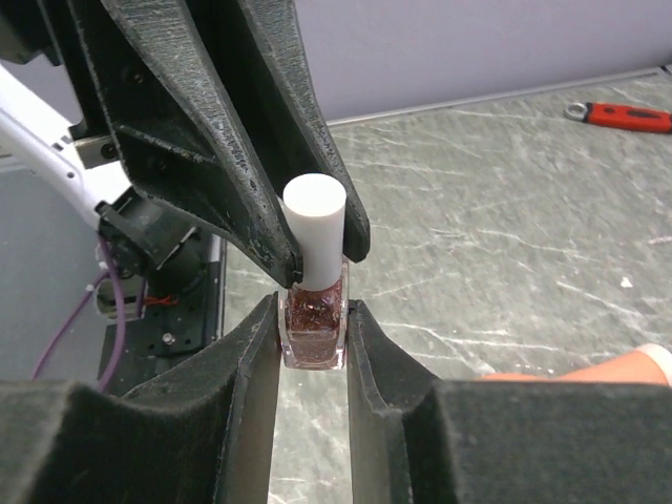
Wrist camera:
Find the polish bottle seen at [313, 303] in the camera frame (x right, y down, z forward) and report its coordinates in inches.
(-0.2, 0.6, 5.1)

